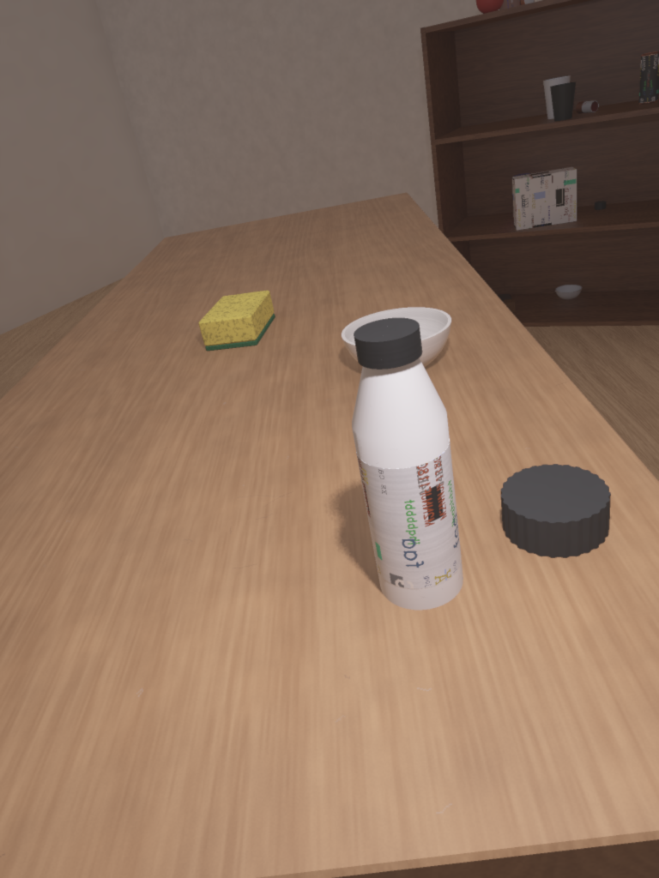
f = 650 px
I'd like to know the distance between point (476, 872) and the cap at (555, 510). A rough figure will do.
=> A string stretched from point (476, 872) to the cap at (555, 510) would measure 18 cm.
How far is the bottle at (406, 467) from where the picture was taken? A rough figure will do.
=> The estimated depth of the bottle at (406, 467) from the camera is 30 cm.
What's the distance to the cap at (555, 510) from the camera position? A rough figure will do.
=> Relative to the camera, the cap at (555, 510) sits at a depth of 36 cm.
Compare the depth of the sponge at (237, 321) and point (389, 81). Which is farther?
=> Between the sponge at (237, 321) and point (389, 81), the greater distance from the camera belongs to point (389, 81).
